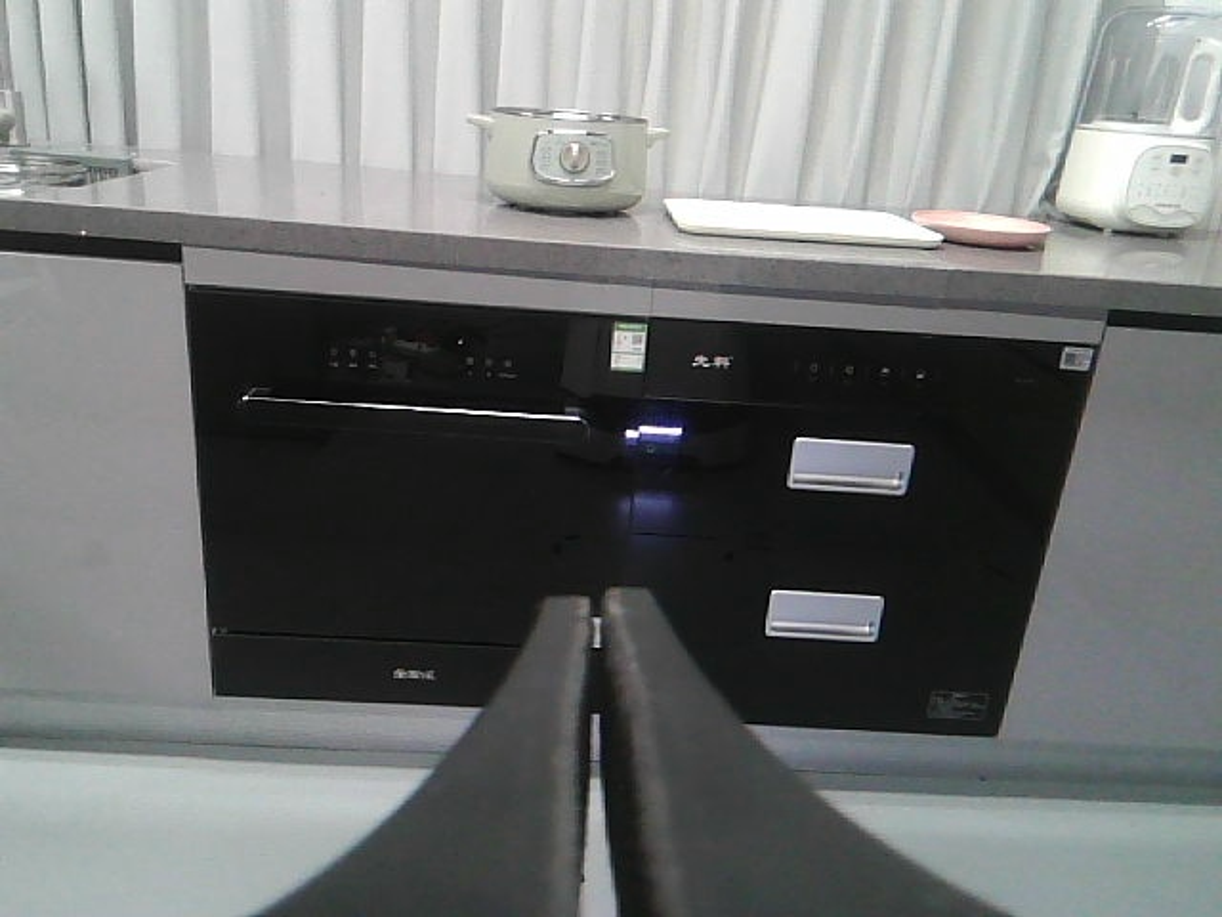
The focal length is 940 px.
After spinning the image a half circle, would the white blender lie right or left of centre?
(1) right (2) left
(2) left

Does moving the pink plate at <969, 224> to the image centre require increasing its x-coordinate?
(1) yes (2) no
(2) no

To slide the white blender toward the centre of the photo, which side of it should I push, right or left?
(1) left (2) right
(2) right

